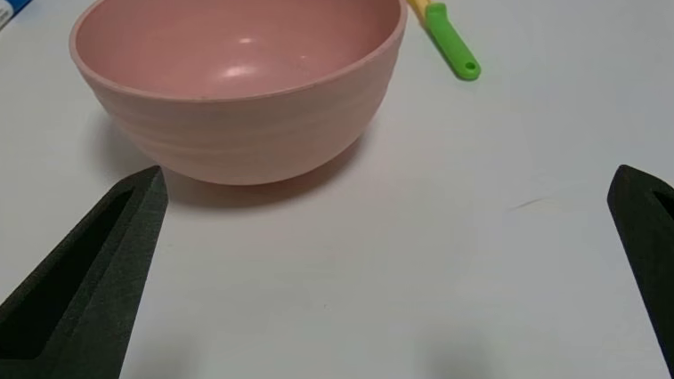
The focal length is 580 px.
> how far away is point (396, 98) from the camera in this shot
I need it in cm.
Around 35.0 cm.
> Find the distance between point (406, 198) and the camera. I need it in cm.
Around 28.3 cm.
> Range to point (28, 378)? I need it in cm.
Around 6.9 cm.
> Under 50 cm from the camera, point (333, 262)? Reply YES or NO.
YES.
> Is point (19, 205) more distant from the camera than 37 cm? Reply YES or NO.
NO.
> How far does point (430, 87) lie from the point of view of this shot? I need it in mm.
Around 358 mm.
